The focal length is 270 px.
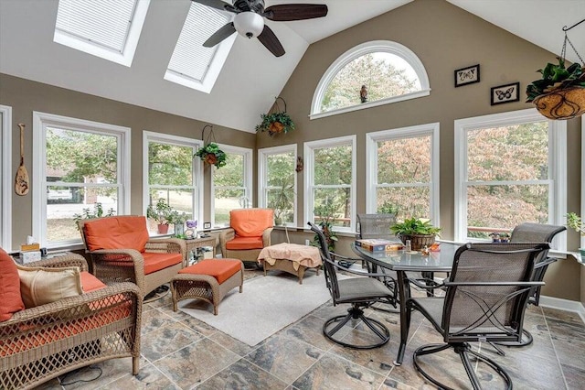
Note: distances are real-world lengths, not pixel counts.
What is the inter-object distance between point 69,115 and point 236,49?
2524 millimetres

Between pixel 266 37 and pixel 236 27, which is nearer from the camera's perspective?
pixel 236 27

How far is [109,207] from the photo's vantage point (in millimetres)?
3971

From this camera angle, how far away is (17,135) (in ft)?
10.2

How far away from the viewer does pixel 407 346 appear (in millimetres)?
2287

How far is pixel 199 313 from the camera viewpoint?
2.90 metres

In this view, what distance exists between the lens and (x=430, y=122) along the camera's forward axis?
3.85 m

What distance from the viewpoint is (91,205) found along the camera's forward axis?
380 centimetres

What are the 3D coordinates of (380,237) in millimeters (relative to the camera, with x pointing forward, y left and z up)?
(3303, -1077, -519)

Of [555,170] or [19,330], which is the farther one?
[555,170]

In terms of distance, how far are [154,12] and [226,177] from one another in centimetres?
290

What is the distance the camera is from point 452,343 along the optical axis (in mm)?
1761

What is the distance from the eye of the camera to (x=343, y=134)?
186 inches

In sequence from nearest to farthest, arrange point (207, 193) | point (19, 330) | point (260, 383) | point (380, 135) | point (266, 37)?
point (19, 330), point (260, 383), point (266, 37), point (380, 135), point (207, 193)

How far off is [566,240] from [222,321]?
12.7 feet

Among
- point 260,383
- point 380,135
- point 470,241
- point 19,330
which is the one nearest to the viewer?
point 19,330

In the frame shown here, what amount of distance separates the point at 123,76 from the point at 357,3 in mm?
3511

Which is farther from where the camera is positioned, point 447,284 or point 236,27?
point 236,27

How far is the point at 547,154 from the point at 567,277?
141cm

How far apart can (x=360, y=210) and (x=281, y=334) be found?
2622 millimetres

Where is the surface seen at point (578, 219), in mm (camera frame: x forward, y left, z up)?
(2826, -2984, -253)

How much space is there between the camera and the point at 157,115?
438 centimetres

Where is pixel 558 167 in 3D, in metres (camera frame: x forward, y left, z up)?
(3.05, -3.00, 0.31)
